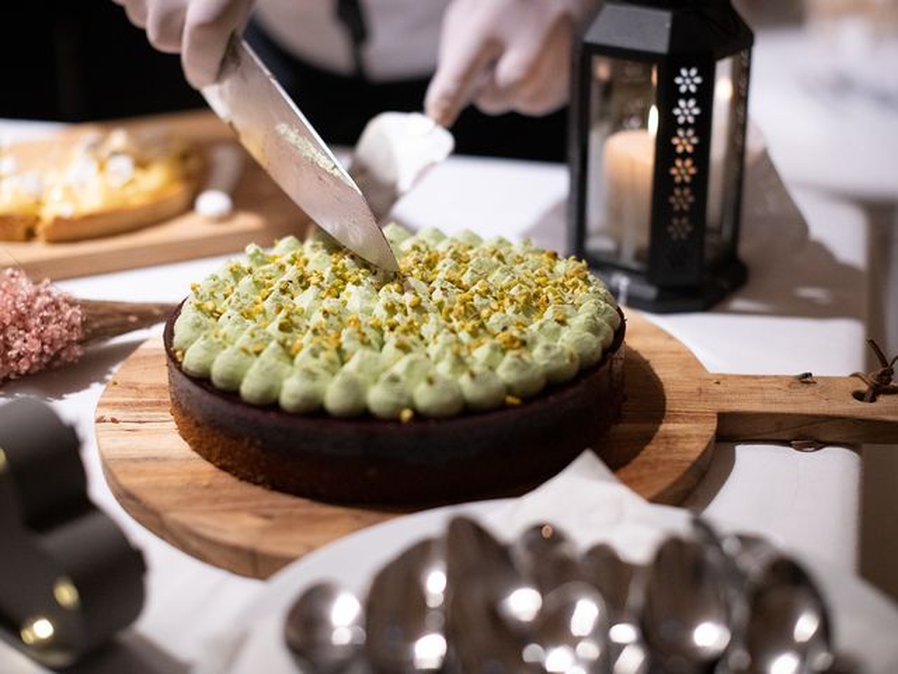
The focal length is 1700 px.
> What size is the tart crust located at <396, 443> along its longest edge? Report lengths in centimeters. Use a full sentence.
End to end, the tart crust located at <396, 443> spans about 22 centimeters.
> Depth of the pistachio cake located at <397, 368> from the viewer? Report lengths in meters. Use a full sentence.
The pistachio cake located at <397, 368> is at a depth of 0.87 meters.
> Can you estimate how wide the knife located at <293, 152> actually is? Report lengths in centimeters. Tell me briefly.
For the knife located at <293, 152>, the width is 4 centimeters.
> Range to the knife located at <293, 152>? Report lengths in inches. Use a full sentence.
The camera sees the knife located at <293, 152> at a depth of 41 inches.
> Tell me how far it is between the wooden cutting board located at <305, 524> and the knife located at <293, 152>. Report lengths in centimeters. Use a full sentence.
The 3D distance between the wooden cutting board located at <305, 524> and the knife located at <293, 152> comes to 27 centimeters.
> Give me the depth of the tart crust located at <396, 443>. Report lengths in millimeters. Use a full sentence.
The tart crust located at <396, 443> lies at roughly 864 millimeters from the camera.
